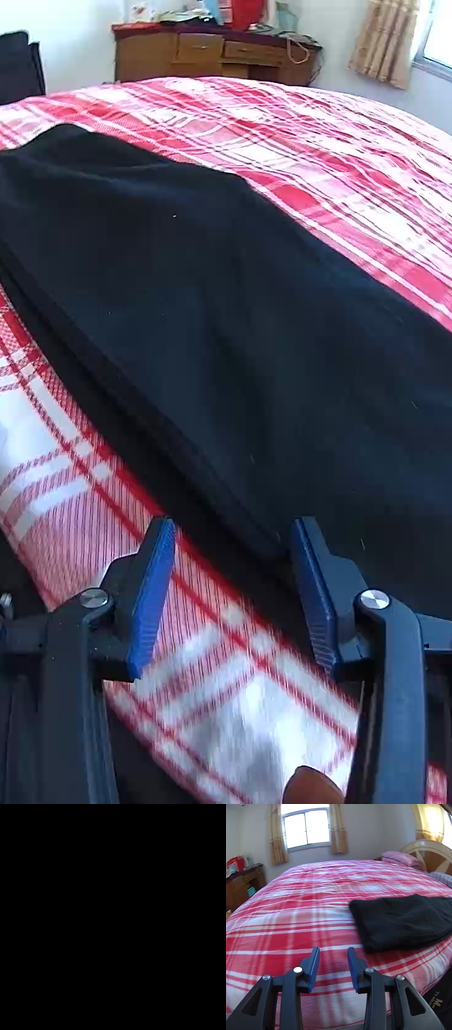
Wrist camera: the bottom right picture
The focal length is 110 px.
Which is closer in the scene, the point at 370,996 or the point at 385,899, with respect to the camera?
the point at 370,996

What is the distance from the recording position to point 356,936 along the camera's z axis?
0.534 feet

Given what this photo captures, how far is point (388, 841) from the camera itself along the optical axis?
176.8cm

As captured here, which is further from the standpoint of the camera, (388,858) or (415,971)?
(388,858)

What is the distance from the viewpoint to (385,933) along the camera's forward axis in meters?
0.144

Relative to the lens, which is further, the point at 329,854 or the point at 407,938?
the point at 329,854

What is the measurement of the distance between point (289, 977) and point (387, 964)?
0.408 feet

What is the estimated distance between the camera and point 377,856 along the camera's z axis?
2.168 metres

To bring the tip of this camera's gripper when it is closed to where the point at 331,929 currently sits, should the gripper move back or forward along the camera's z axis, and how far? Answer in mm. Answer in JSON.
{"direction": "forward", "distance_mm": 41}

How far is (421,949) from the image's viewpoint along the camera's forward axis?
0.145 meters

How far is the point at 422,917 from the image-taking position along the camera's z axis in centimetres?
17.9

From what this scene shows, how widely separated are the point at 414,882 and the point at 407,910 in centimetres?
42.8

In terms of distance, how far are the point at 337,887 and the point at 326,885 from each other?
4.5 centimetres

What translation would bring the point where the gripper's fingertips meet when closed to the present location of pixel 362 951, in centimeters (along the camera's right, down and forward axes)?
(4.2, 0.6, 1.3)

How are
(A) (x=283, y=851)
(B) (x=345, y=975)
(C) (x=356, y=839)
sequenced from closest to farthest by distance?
(B) (x=345, y=975)
(A) (x=283, y=851)
(C) (x=356, y=839)

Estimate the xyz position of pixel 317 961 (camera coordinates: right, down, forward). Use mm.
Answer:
(-21, 43, 96)

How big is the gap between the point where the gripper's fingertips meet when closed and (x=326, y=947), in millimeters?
15

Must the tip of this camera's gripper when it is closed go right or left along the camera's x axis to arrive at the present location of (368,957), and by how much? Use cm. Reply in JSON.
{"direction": "right", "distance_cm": 4.9}

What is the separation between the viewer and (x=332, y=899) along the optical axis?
26.4 cm

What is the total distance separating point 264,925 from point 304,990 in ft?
0.514

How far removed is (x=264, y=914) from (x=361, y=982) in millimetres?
230

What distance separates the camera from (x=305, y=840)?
179.9cm

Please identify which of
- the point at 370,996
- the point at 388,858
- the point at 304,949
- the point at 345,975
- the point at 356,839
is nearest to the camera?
the point at 370,996

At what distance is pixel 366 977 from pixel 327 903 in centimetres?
19.6

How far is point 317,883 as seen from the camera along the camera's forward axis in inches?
16.32

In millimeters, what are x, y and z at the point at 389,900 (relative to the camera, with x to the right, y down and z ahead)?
(113, -37, 218)

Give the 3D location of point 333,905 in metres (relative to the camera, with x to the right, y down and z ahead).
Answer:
(-0.011, -0.027, 0.240)
